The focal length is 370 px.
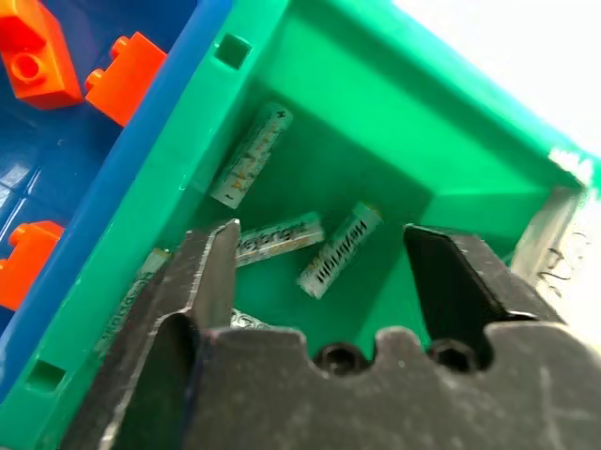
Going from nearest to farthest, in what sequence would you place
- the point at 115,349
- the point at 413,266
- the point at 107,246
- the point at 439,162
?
the point at 115,349 → the point at 107,246 → the point at 413,266 → the point at 439,162

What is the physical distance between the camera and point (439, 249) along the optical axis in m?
0.086

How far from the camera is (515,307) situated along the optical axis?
6.3 centimetres

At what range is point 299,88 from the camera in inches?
6.21

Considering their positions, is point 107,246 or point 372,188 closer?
point 107,246

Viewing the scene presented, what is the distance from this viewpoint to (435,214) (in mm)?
186

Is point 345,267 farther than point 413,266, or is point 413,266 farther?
point 345,267

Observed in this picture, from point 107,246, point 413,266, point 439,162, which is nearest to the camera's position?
point 107,246

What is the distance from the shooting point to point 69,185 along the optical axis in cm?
16.3

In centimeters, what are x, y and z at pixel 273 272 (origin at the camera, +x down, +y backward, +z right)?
(2.4, -18.7, -1.1)

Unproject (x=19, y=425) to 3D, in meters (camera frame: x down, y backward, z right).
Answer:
(0.045, -0.082, -0.062)

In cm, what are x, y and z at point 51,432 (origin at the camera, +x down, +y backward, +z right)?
(5.0, -8.8, -5.8)

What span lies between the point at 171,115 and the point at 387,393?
0.077 m

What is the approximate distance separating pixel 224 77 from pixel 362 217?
11.3cm

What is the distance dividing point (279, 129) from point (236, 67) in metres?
0.078

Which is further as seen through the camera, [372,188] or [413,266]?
[372,188]

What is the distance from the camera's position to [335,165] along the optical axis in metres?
0.185

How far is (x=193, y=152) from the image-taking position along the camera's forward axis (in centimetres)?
9.1

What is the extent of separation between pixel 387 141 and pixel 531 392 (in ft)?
0.428

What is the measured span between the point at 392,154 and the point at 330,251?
5.6cm

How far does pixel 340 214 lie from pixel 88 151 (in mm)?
120

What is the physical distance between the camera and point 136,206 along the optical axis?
8.8 centimetres

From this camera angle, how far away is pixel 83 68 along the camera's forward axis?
156 millimetres
